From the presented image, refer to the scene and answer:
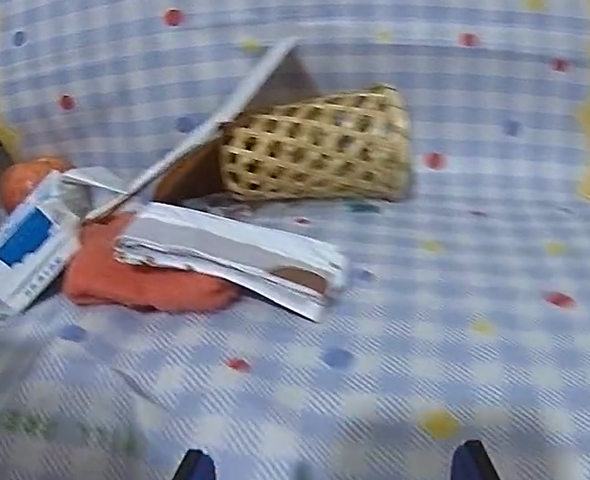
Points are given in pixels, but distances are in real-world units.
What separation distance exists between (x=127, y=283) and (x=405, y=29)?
1.002 ft

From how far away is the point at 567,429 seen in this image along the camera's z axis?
21.1 cm

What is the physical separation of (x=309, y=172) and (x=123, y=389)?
8.60 inches

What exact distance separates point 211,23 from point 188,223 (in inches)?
8.61

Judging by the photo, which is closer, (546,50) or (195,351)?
(195,351)

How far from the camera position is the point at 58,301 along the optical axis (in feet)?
1.068

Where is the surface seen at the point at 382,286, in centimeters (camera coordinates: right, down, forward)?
(5.2, 2.7, 32.3)

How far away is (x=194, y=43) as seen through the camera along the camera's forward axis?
0.450 m

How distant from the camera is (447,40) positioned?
0.433 meters

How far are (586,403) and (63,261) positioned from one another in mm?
305

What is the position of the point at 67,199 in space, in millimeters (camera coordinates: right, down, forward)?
(-148, -30, 338)

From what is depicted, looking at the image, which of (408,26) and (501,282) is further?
(408,26)

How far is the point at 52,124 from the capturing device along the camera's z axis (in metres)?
0.490

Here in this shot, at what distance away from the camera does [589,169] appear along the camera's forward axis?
1.477 feet

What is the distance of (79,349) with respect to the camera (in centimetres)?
26.2

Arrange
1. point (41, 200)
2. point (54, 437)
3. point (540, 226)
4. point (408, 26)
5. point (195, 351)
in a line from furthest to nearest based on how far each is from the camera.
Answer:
point (408, 26) > point (540, 226) > point (41, 200) > point (195, 351) > point (54, 437)

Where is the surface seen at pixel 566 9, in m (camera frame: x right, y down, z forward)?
(0.227, -0.209, 0.406)

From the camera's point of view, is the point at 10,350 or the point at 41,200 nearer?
the point at 10,350

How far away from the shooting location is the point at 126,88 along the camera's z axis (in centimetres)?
46.4

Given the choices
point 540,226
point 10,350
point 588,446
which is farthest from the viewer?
point 540,226

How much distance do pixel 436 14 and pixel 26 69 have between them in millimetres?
371

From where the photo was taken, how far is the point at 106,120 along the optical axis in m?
0.481

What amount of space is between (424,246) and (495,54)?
0.195 metres
